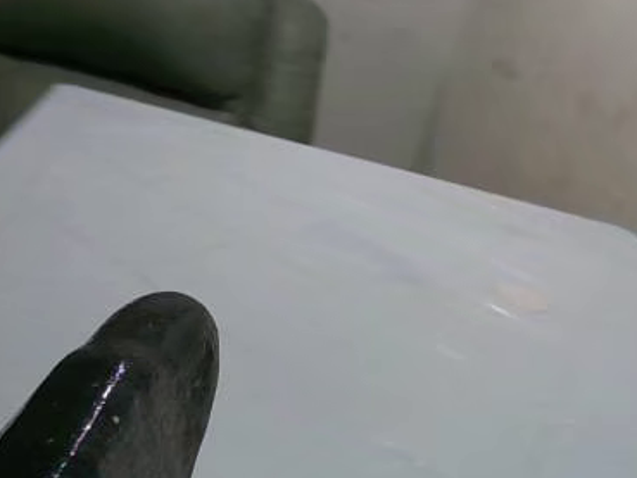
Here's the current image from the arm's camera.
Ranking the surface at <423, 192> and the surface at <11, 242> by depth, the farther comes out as the surface at <423, 192>.
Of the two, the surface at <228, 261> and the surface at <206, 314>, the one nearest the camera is the surface at <206, 314>.
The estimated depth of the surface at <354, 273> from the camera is 46.8 cm.
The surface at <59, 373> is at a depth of 7.6 cm.
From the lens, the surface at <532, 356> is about 41.8 cm away.
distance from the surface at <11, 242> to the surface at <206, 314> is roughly 30.0 cm
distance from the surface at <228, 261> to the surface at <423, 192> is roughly 41.1 cm
